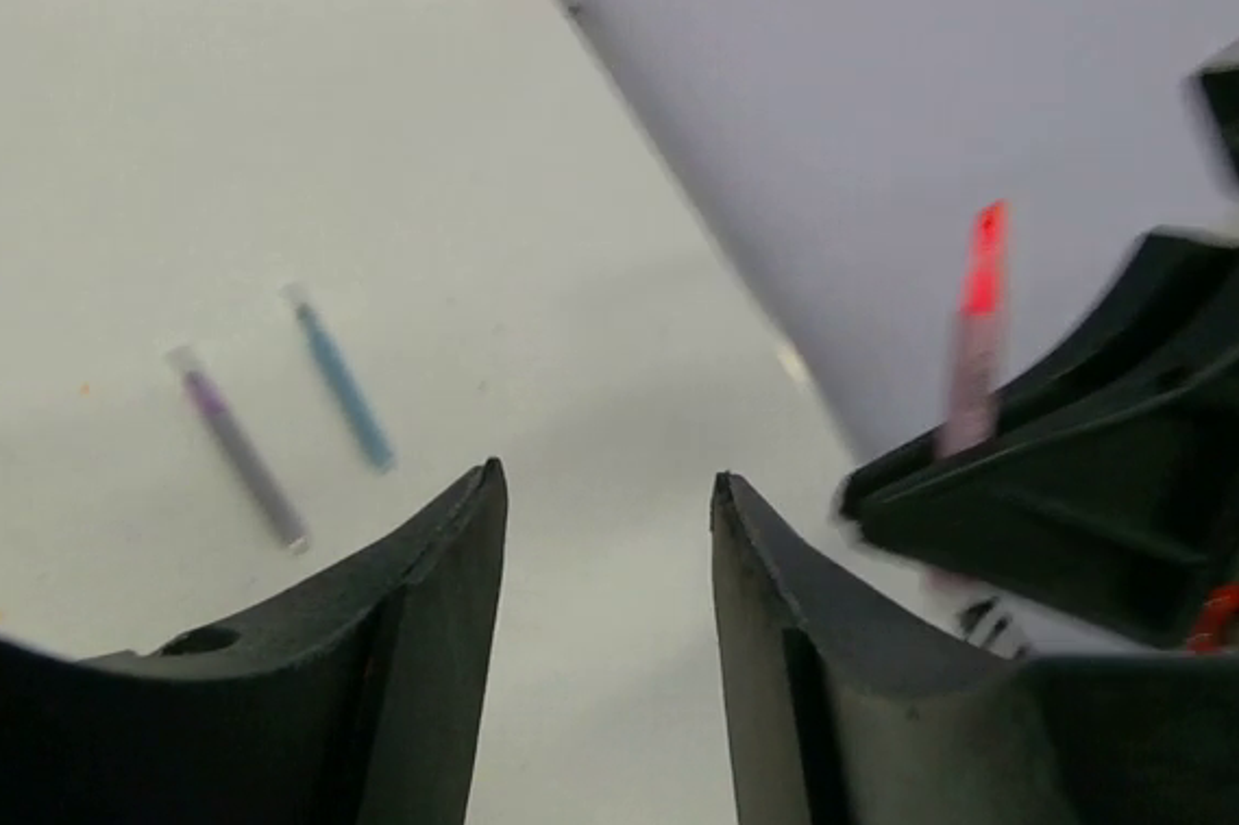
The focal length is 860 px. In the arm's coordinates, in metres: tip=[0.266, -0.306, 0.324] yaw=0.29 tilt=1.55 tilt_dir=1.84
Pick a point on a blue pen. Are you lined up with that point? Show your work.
Blue pen: at (338, 377)
Where the gripper would land if it went straight down: (202, 796)
Offset right in the image ~ 0.003 m
Offset up in the image ~ 0.215 m
Image right, in the arm's axes = (cos(yaw), sin(yaw)) = (cos(0.29), sin(0.29)) = (0.958, 0.286)
Image up, in the arm's axes = (-sin(yaw), cos(yaw)) = (-0.286, 0.958)
Move = offset right * image right + offset up * image up = 0.003 * (0.958, 0.286) + 0.215 * (-0.286, 0.958) = (-0.059, 0.207) m
New position = tip + move = (0.266, -0.306) + (-0.059, 0.207) = (0.207, -0.099) m
Distance to move = sqrt((-0.059)**2 + 0.207**2) = 0.215 m
Lined up (within 0.02 m)? 0.215 >= 0.02, so no
